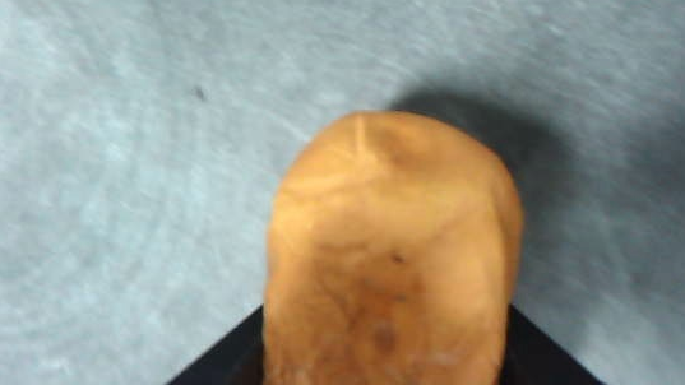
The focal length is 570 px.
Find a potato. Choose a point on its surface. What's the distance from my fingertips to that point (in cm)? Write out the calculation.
Where the fingertips would meet: at (379, 317), depth ~ 12.3 cm
Potato: at (397, 218), depth ~ 10.2 cm
Forward = object depth - fingertip depth = 10.2 - 12.3 = -2.1 cm
Right of the fingertips ~ 0.3 cm
Down from the fingertips ~ -2.3 cm
Distance = sqrt(forward**2 + right**2 + down**2) = sqrt((-2.1)**2 + 0.3**2 + (-2.3)**2) = 3.1 cm
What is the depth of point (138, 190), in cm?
16.8
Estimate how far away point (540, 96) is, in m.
0.132
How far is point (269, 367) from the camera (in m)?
0.099
